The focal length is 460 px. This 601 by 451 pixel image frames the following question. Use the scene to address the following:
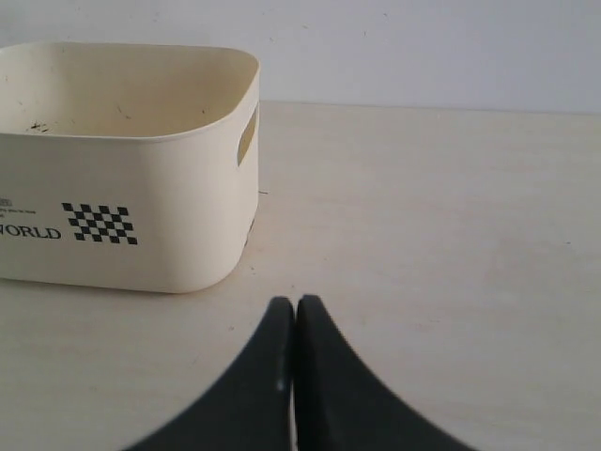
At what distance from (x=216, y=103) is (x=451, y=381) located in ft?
1.015

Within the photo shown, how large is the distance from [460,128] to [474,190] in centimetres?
14.9

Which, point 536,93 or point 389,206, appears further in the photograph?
point 536,93

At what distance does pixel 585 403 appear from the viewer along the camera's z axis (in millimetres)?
278

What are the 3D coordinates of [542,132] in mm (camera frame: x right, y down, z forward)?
(301, -90, 578)

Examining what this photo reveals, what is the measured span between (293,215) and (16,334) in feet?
0.779

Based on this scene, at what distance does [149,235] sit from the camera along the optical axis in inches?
12.28

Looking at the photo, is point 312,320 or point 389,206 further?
point 389,206

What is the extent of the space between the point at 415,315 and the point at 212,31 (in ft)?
1.536

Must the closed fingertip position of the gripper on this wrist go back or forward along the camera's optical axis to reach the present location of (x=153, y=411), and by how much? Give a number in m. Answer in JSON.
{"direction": "forward", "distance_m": 0.159}

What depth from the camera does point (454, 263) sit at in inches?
15.01

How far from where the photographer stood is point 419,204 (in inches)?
17.81

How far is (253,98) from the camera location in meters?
0.341

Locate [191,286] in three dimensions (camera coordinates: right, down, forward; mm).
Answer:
(-81, 61, 350)

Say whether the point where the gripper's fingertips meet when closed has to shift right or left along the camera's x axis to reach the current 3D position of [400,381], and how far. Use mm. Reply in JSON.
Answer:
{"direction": "right", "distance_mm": 64}

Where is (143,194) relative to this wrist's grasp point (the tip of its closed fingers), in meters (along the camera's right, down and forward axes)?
(-0.096, -0.039, 0.166)

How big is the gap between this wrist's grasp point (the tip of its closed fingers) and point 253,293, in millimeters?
241

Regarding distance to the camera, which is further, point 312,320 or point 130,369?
point 130,369

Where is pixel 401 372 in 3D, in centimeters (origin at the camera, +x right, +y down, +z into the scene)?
(6.5, 10.7, 29.7)

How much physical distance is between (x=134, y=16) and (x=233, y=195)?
416 mm

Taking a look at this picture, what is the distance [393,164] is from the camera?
51.7 cm

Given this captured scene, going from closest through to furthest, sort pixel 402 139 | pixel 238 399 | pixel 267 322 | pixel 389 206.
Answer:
pixel 238 399 → pixel 267 322 → pixel 389 206 → pixel 402 139

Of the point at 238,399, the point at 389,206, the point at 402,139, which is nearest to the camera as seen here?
the point at 238,399

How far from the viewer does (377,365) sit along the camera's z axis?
0.302 metres

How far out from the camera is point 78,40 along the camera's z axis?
651 millimetres

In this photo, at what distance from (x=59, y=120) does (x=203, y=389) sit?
0.328 metres

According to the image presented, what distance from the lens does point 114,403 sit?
28.4 centimetres
